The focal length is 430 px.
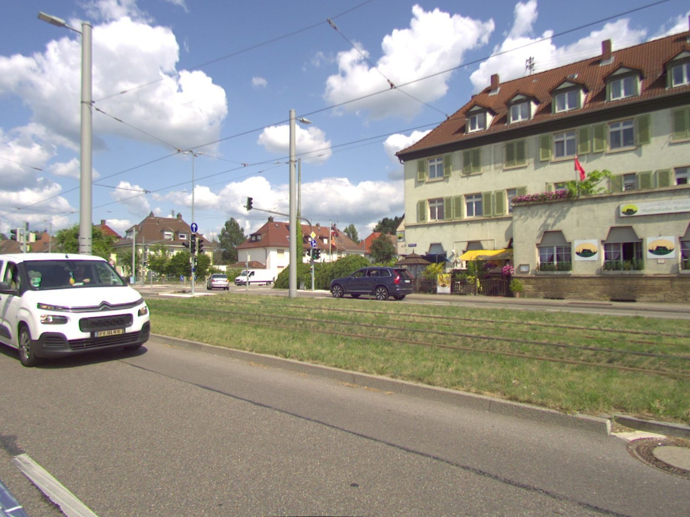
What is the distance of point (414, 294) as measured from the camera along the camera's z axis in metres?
22.4

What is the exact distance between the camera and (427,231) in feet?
105

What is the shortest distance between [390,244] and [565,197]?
43.8 m

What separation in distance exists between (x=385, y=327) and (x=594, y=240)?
16.3m

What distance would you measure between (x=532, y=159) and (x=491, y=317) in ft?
61.7

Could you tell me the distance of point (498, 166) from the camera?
2910 cm

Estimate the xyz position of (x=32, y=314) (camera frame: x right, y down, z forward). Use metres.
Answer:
(-4.98, 0.87, 6.58)

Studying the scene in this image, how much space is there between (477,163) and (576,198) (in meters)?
8.92

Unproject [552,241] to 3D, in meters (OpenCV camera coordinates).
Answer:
(10.77, -0.85, 23.07)

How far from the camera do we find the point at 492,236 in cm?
2921

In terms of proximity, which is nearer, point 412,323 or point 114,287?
point 114,287

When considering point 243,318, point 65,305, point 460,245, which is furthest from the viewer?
point 460,245

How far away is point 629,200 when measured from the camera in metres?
20.9

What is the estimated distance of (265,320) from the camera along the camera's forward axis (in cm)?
1136

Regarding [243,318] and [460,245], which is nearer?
[243,318]

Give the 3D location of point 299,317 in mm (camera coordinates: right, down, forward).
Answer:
(-1281, 1625, 12062)

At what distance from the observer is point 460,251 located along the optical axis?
3058cm

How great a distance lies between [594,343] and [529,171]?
875 inches

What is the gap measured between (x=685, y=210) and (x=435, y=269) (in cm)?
1229

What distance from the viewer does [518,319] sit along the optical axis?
38.9ft

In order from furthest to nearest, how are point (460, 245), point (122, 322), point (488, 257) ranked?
point (460, 245) → point (488, 257) → point (122, 322)

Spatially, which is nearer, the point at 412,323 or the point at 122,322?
the point at 122,322

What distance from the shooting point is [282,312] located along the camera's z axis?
13.7 meters
